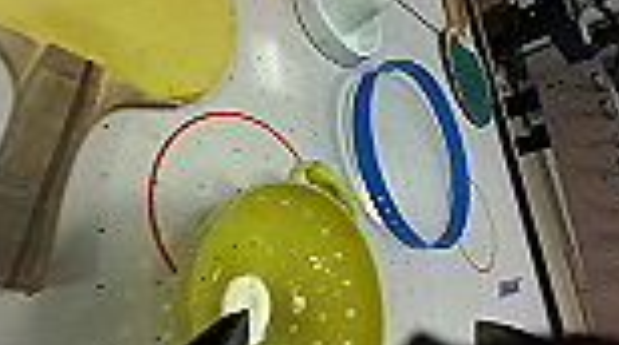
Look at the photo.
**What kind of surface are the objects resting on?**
A white surface with small dots

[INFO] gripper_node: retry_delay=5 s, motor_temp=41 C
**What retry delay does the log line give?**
5 s

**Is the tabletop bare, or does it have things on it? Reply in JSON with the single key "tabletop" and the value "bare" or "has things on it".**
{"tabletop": "has things on it"}

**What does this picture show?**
It shows a yellow-green item with a loop handle, a round blue-rimmed item and several other objects spread over a pale, dotted surface.

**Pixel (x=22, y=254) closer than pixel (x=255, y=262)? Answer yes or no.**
Yes.

